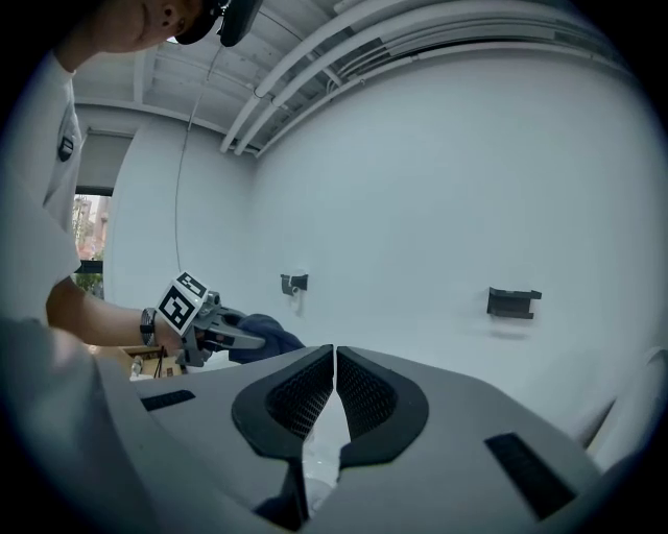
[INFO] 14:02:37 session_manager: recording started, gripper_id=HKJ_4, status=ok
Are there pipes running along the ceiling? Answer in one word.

Yes

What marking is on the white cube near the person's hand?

It has black and white square patterns like a printed tag.

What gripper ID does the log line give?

The log line gives the gripper ID as HKJ_4.

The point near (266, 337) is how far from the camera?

Looks like 25.2 centimetres.

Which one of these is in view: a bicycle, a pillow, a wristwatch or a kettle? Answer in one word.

Wristwatch

